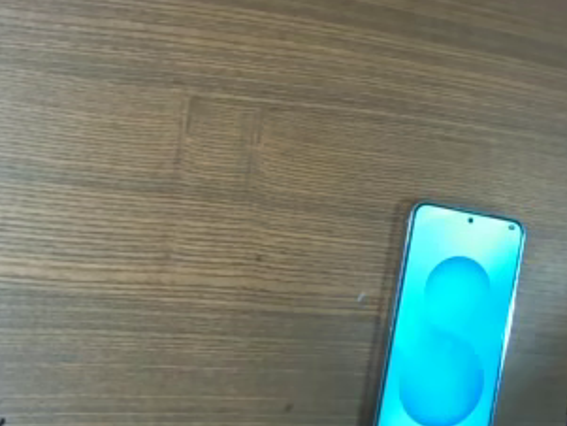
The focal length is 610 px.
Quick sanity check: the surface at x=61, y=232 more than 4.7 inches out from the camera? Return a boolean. True
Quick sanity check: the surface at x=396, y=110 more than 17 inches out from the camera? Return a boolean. False
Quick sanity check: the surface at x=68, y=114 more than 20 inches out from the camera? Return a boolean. False
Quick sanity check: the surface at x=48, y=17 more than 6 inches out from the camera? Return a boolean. True
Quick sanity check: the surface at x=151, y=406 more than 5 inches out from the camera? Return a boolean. True
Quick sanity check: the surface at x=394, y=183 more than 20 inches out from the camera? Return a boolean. False
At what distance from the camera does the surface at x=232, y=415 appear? The distance from the camera to the surface at x=232, y=415 comes out to 12.3 inches.
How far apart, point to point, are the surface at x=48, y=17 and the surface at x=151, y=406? The Euclidean distance from the surface at x=48, y=17 to the surface at x=151, y=406 measures 7.6 inches.
